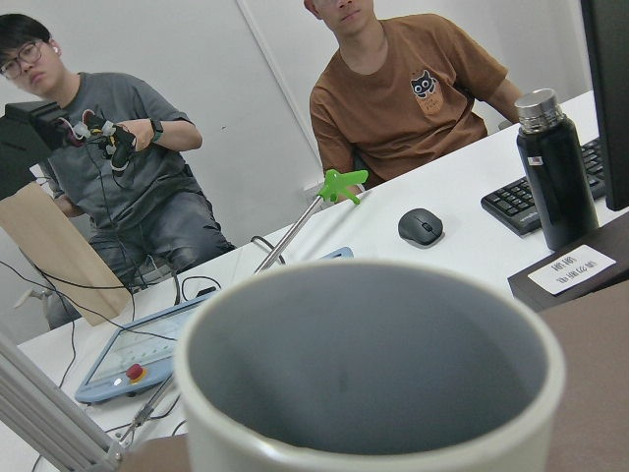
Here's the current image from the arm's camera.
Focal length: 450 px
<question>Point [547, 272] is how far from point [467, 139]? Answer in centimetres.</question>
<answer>Estimated: 83.3cm.</answer>
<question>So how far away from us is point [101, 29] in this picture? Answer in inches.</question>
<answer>80.8in.</answer>
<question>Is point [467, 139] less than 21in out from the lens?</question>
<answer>No.</answer>
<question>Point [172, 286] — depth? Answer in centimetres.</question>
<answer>It's roughly 120.3cm from the lens.</answer>
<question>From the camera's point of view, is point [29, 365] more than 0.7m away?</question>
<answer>No.</answer>
